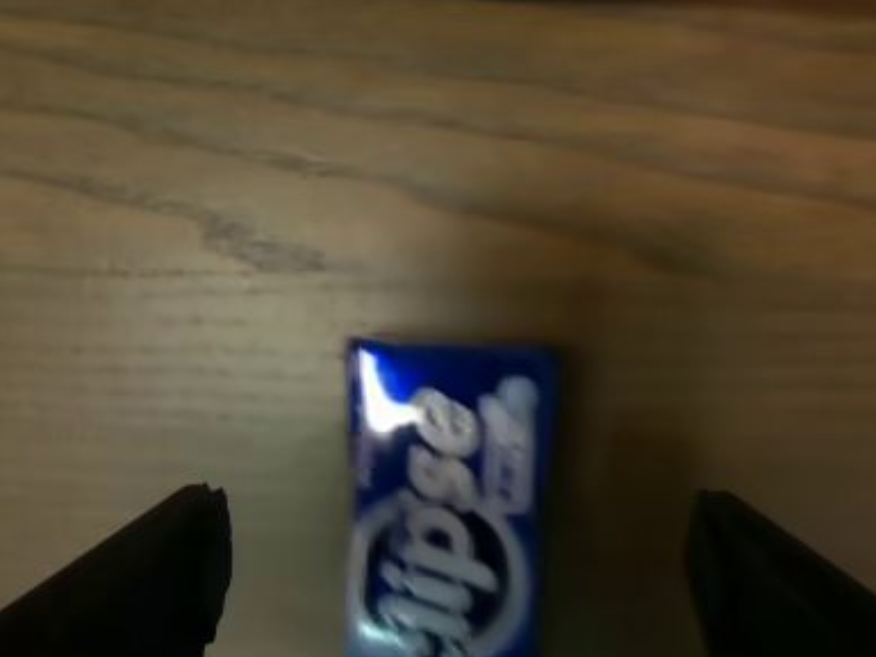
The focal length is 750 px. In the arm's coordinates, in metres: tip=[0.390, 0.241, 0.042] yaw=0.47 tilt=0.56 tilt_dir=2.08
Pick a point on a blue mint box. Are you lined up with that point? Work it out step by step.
Blue mint box: at (453, 403)
Spot straight below the gripper: (473, 460)
Gap right in the image ≈ -0.004 m
Gap up in the image ≈ 0.009 m
Image right, in the arm's axes = (cos(yaw), sin(yaw)) = (cos(0.47), sin(0.47)) = (0.892, 0.453)
Image up, in the arm's axes = (-sin(yaw), cos(yaw)) = (-0.453, 0.892)
Move = gap right × image right + gap up × image up = -0.004 × (0.892, 0.453) + 0.009 × (-0.453, 0.892) = (-0.008, 0.006) m
Goal = tip + move = (0.390, 0.241) + (-0.008, 0.006) = (0.382, 0.247) m
Length of the move = √((-0.008)² + 0.006²) = 0.010 m
Lined up (within 0.02 m)? 0.010 < 0.02, so yes
